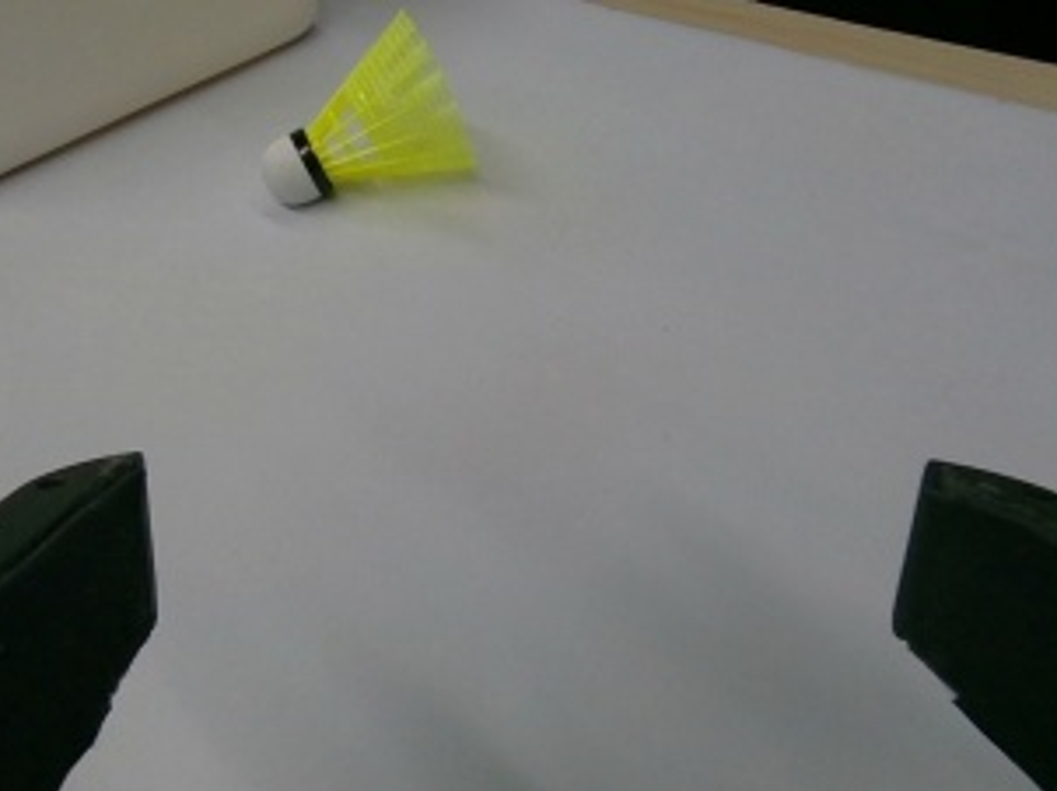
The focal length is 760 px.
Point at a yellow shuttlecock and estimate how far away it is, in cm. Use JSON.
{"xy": [383, 134], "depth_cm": 28.9}
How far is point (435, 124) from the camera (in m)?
0.28
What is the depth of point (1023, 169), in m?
0.28
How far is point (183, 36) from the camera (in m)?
0.37
